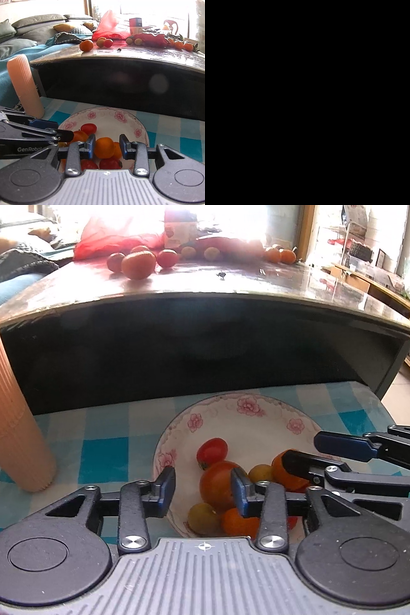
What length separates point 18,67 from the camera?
21.6 centimetres

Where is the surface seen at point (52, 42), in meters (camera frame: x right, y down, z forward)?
(-0.318, -0.386, 0.635)

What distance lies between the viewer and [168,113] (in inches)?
9.89

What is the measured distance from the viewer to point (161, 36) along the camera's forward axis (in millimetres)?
318

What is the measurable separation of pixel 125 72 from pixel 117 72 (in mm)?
18

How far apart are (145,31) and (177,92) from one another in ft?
1.384

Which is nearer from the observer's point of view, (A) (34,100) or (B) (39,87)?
(A) (34,100)

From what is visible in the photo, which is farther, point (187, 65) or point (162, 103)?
point (162, 103)

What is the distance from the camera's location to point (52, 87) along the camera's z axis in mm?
365

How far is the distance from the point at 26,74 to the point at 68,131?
7.53 inches

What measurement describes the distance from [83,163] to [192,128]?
24.9cm

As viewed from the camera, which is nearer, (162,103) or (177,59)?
(177,59)

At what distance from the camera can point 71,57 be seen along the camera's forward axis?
0.846 feet

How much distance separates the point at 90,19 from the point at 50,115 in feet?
7.612

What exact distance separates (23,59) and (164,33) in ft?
2.327

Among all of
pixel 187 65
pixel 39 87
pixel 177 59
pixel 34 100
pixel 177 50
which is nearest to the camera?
pixel 187 65

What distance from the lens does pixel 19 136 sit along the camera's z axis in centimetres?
7.9

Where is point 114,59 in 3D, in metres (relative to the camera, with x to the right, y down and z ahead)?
(0.022, -0.084, 0.221)

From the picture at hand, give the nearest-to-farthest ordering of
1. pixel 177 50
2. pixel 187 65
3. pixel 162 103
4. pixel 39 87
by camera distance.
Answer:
pixel 187 65
pixel 162 103
pixel 177 50
pixel 39 87

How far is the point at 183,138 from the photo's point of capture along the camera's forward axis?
202 millimetres

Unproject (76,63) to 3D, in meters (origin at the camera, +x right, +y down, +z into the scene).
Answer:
(-0.060, -0.092, 0.261)

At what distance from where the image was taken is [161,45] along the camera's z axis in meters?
0.334

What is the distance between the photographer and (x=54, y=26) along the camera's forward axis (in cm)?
104.4
